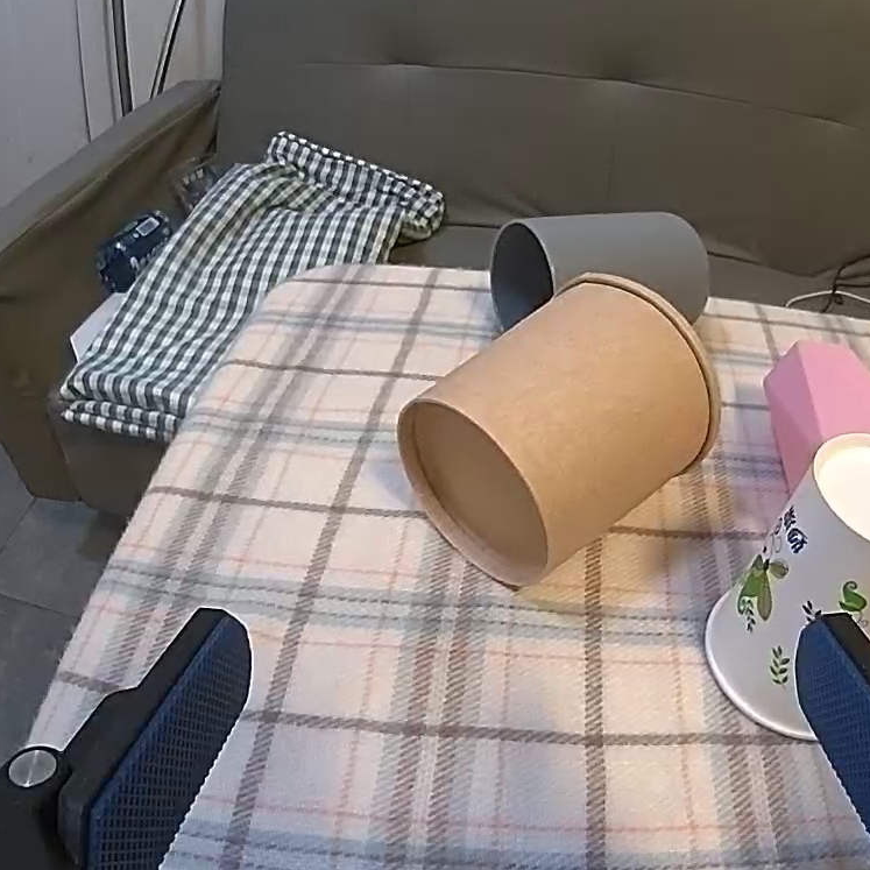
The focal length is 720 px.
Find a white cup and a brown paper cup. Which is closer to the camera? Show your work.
White cup: pixel (868, 539), depth ≈ 16.9 cm
Brown paper cup: pixel (589, 403), depth ≈ 22.2 cm
Comparison: 16.9 < 22.2
Answer: white cup
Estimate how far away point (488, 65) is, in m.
0.884
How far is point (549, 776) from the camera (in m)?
0.192
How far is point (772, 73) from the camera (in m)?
0.853
